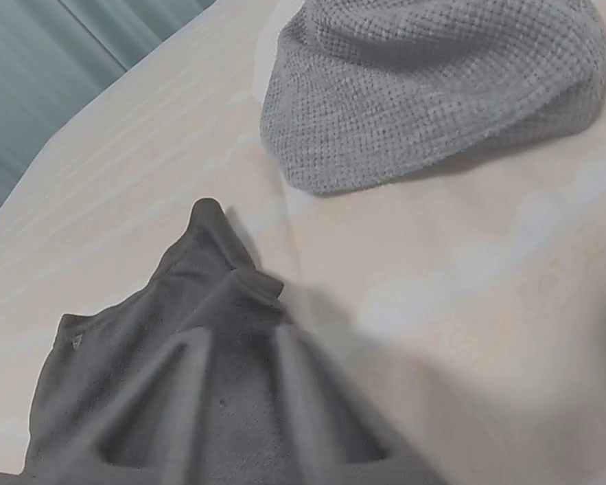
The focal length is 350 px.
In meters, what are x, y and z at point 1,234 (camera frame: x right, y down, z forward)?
(-0.568, 0.018, 0.533)

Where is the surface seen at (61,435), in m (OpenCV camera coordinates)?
(-0.101, 0.094, 0.133)

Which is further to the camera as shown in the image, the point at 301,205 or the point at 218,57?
the point at 218,57

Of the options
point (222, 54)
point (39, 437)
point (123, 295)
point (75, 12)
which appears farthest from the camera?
point (75, 12)

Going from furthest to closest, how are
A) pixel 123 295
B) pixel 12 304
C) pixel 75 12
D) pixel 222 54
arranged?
pixel 75 12 → pixel 222 54 → pixel 12 304 → pixel 123 295

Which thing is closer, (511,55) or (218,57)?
(511,55)

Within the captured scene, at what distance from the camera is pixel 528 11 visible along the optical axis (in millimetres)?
88

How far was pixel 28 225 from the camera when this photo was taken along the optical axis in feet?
1.43

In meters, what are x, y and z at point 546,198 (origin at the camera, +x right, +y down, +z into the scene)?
(0.082, -0.010, 0.109)

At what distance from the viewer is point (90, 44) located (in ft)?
3.53

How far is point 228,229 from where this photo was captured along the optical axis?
6.31 inches

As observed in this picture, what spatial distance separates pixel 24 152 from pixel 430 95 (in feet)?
6.46

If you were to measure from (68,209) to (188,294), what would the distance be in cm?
30.6

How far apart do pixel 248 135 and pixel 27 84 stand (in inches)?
62.31

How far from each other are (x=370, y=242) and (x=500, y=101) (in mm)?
68

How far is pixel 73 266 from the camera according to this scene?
262 mm

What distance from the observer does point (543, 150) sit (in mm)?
117

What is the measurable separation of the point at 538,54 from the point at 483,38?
0.02m

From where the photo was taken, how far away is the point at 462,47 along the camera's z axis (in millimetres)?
105

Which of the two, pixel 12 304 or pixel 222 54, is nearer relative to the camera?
pixel 12 304

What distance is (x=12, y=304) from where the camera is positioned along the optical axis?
28.8cm

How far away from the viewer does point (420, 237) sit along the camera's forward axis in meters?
0.13

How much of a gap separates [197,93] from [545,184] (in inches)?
13.24
